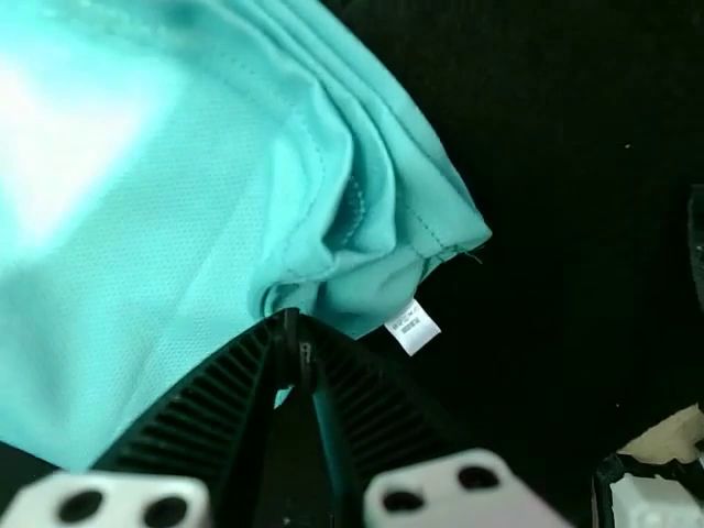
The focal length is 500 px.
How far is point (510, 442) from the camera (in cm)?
19.2
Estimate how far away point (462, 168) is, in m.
0.17
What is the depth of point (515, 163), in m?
0.16
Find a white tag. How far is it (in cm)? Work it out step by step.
Location: (413, 326)
Edges: (397, 340), (428, 314)
Apparent size = sqrt((428 - 397)^2 + (340 - 314)^2) = 40 px
Actual size: about 1.5 cm
Depth = focal length * actual size / apparent size = 500 * 1.5 / 40 = 18.8 cm
